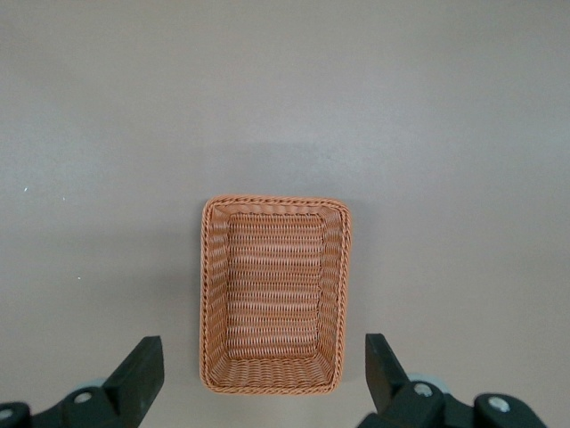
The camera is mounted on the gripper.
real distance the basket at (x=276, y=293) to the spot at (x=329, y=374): 7 inches
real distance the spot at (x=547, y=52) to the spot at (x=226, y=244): 26 inches
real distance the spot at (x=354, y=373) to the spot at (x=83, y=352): 20 inches
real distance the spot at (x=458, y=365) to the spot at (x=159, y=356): 27 inches
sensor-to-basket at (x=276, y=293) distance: 25 inches
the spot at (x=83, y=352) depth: 25 inches
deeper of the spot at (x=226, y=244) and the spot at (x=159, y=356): the spot at (x=226, y=244)
